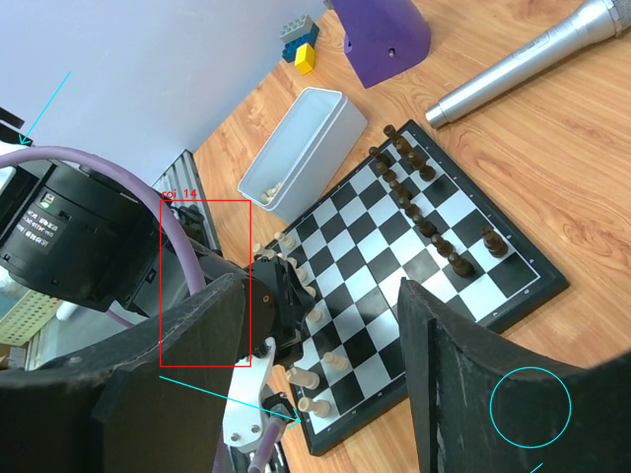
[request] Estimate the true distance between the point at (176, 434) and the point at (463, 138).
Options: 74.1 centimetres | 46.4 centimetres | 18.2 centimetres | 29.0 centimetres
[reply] 46.4 centimetres
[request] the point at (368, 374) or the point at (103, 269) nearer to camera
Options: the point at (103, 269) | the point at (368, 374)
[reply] the point at (103, 269)
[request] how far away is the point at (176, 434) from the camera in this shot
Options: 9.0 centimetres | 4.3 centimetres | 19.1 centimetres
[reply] 9.0 centimetres
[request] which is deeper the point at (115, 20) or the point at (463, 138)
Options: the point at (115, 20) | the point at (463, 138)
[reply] the point at (115, 20)
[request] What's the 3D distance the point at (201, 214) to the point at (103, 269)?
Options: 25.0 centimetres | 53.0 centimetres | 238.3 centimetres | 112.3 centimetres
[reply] 53.0 centimetres
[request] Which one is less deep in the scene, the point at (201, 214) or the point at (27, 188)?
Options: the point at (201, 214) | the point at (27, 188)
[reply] the point at (27, 188)
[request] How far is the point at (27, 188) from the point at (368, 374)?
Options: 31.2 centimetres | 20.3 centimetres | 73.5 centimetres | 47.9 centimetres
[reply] 31.2 centimetres
